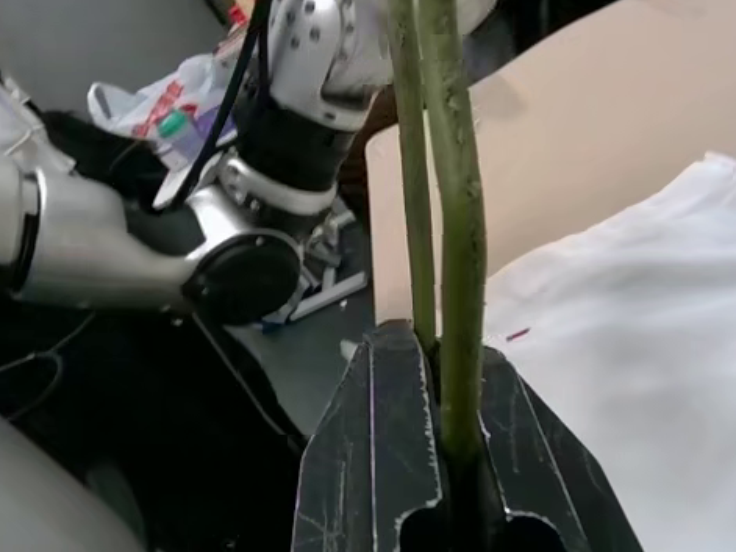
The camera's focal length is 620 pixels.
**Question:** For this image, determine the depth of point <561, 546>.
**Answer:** ~2.2 in

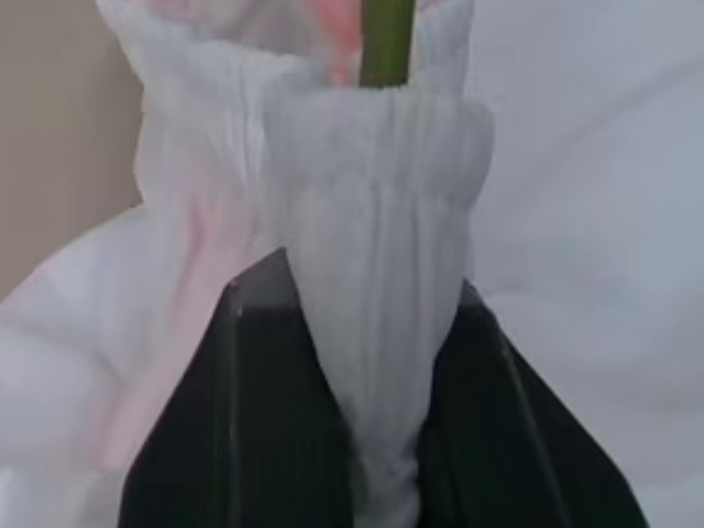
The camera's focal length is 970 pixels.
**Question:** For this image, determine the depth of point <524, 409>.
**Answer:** ~2.6 in

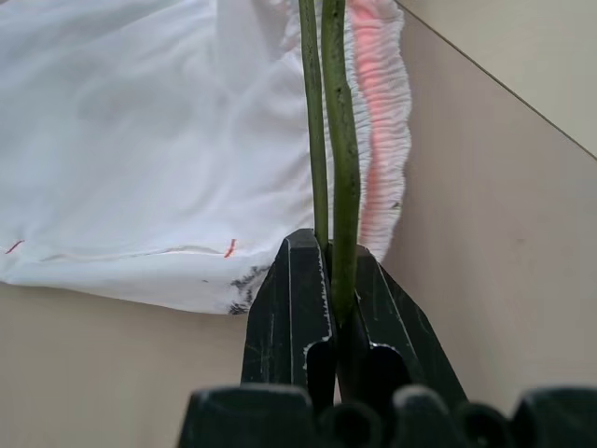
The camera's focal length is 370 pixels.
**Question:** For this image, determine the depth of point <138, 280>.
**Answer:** ~6.5 in

